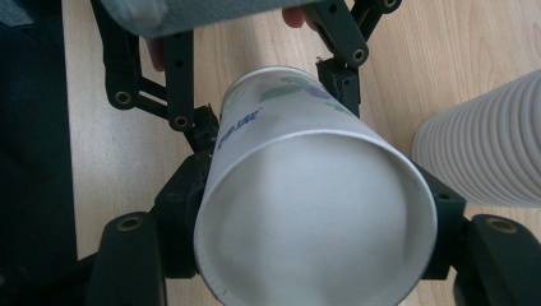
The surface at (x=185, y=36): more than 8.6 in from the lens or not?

No.

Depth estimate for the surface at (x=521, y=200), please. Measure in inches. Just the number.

5.8

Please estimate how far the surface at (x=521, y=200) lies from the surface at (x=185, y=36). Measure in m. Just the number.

0.182

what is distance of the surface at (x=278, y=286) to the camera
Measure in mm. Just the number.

74

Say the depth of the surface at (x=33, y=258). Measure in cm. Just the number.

22.2

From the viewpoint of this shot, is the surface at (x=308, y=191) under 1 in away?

No.

